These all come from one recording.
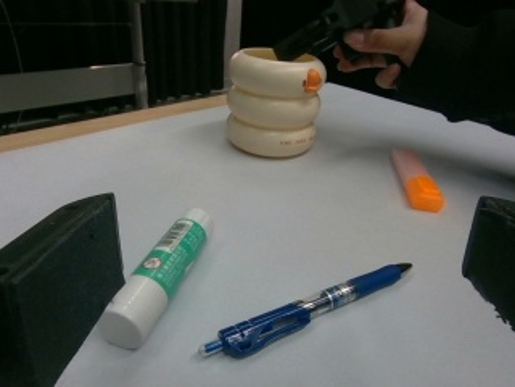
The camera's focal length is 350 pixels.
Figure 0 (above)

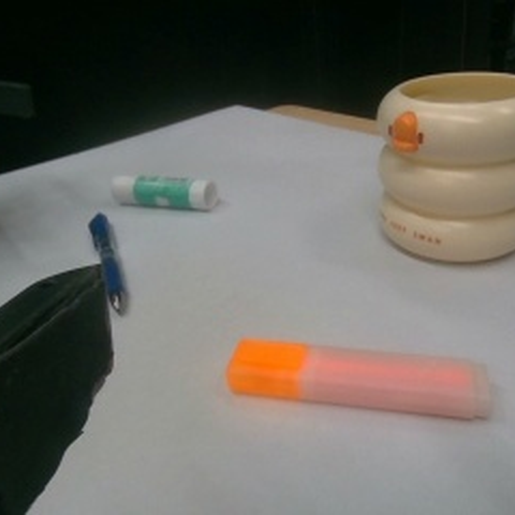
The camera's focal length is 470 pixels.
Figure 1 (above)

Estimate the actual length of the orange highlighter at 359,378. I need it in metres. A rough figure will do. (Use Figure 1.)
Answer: 0.11 m.
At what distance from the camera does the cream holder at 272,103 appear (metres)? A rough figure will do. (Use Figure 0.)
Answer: 0.34 m.
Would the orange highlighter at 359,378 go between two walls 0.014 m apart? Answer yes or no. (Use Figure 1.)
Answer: No.
